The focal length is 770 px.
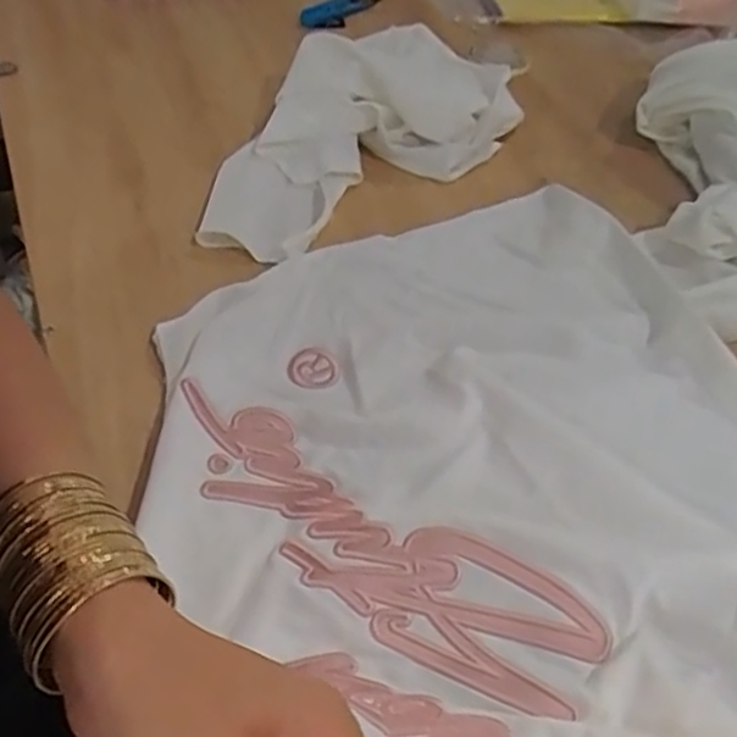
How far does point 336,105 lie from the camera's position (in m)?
0.678

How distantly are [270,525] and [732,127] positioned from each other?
21.16 inches

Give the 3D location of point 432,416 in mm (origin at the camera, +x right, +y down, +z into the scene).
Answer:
(43, 32, 518)

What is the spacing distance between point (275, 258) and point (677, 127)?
39.8 centimetres

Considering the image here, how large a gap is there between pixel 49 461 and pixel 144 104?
0.537 m

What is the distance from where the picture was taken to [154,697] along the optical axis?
0.230m

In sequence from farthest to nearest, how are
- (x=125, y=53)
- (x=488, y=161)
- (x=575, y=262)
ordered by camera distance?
1. (x=125, y=53)
2. (x=488, y=161)
3. (x=575, y=262)

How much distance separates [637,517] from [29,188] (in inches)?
20.86

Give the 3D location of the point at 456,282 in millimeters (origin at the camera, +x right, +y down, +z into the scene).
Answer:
(69, -67, 605)

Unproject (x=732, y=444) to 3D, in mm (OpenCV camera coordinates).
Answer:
(245, 51, 520)

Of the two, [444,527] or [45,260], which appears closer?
[444,527]

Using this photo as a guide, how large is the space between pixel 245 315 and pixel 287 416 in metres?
0.091

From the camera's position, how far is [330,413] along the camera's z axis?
51.3cm

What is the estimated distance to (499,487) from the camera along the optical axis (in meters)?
0.489

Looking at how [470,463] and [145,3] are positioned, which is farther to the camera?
[145,3]

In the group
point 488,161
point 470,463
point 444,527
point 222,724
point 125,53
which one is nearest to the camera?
point 222,724

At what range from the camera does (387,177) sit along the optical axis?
0.695 metres

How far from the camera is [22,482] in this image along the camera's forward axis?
30.1cm

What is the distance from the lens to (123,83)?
0.766 meters

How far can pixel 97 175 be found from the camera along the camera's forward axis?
655 mm

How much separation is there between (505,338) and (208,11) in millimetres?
555

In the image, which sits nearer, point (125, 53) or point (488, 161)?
point (488, 161)

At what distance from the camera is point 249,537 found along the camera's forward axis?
446 millimetres
